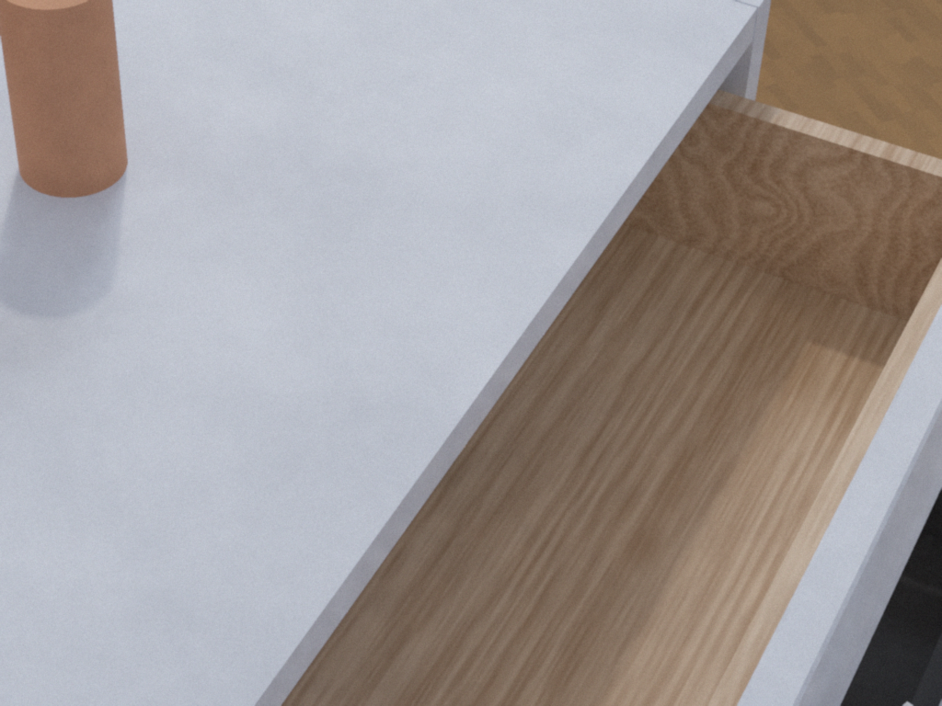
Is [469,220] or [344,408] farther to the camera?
[469,220]

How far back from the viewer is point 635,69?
0.617 meters

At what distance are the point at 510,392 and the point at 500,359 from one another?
0.374 ft

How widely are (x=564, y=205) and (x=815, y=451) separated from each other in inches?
4.59

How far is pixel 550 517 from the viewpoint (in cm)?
60.3

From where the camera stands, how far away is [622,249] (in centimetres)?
68.9

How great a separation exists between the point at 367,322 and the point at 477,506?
9.2cm

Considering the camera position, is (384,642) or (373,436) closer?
(373,436)

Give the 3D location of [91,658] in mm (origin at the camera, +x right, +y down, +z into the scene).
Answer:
(-81, 65, 454)

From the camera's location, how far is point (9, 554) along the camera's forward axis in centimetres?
47.4

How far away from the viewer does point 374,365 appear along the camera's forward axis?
0.523 m

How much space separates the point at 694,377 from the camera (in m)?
0.647

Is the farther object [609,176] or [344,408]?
[609,176]

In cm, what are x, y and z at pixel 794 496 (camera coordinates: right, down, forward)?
(9.3, 4.1, 61.2)

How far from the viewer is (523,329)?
21.03 inches

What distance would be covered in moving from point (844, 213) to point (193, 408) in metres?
0.238

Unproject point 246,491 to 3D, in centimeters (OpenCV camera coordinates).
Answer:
(-5.2, 3.2, 49.1)

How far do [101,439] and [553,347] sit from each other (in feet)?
0.627

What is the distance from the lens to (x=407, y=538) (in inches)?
23.45

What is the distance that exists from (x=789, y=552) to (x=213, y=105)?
206 millimetres

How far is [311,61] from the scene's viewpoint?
0.614m
